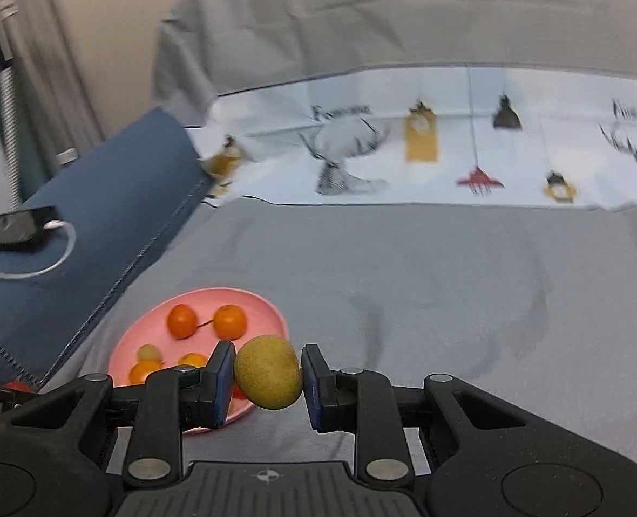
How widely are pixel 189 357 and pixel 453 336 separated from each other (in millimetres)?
268

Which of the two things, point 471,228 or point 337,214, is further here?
point 337,214

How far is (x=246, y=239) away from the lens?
0.601 meters

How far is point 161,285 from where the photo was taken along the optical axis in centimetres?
52.2

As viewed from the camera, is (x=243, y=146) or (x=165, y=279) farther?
(x=243, y=146)

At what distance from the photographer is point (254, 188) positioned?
722 mm

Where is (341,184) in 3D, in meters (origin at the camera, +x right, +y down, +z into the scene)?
(0.040, -0.126, 0.684)

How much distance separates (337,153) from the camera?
732 mm

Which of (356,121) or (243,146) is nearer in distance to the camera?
(356,121)

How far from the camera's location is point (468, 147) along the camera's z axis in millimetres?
679

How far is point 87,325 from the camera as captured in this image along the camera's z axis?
0.440 meters

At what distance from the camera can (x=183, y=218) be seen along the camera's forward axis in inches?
26.30

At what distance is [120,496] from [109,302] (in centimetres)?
49.8

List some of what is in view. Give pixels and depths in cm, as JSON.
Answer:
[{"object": "yellow-green round fruit", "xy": [268, 371], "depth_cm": 12.7}, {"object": "plate", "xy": [262, 309], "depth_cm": 44.9}]

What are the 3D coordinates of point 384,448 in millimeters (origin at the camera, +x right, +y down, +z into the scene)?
(12, 34, 66)

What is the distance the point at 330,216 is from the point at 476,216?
0.734 feet

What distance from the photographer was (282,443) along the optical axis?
1.080 feet

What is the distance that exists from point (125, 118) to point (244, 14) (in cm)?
59.0
